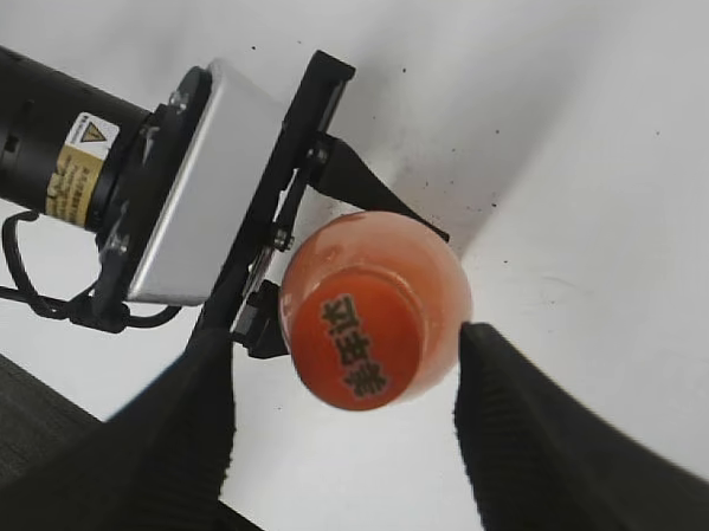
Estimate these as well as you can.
(1) Does the surface at (11,392) or the surface at (206,45) sit farther from the camera? Tell me briefly.
Solution: I'd go with the surface at (11,392).
(2) Does the surface at (483,418) or the surface at (613,296) sit farther from the camera? Tell me briefly.
Solution: I'd go with the surface at (613,296).
(3) Does the surface at (395,343) or the surface at (380,234) sit farther from the camera? Tell me briefly.
Solution: I'd go with the surface at (380,234).
(4) How far does the surface at (6,405) lie from the point of view of this shot? Tell me briefly.
Solution: Roughly 1.310 m.
(5) Estimate, in the real 3D scene, the distance from the surface at (6,405) to the surface at (395,343). Tell me briefly.
Solution: It's about 1.453 m.
